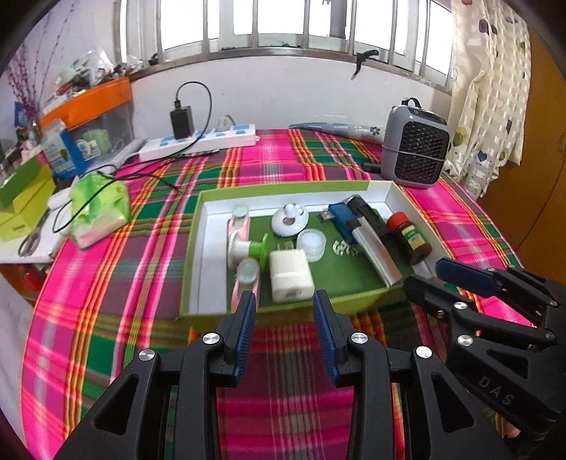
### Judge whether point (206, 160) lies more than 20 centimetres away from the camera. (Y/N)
Y

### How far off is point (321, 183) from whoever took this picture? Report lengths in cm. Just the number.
24.1

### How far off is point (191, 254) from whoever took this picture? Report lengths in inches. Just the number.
6.7

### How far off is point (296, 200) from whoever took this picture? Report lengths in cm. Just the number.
25.2

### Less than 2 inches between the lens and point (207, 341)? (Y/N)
N

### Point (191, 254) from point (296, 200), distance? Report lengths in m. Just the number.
0.136

